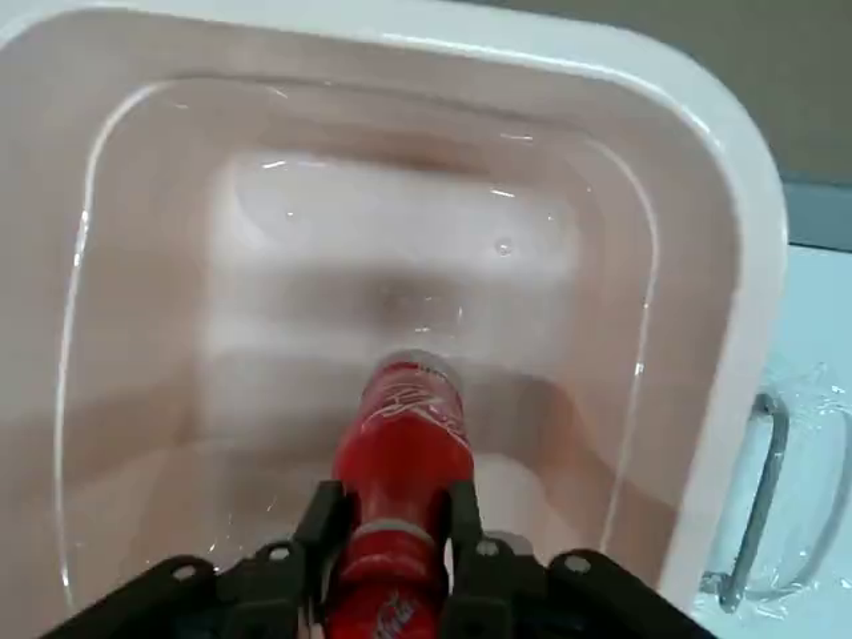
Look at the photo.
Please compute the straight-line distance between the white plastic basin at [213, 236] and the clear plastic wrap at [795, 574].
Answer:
About 37.3 cm
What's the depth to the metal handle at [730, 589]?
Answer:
About 28.2 cm
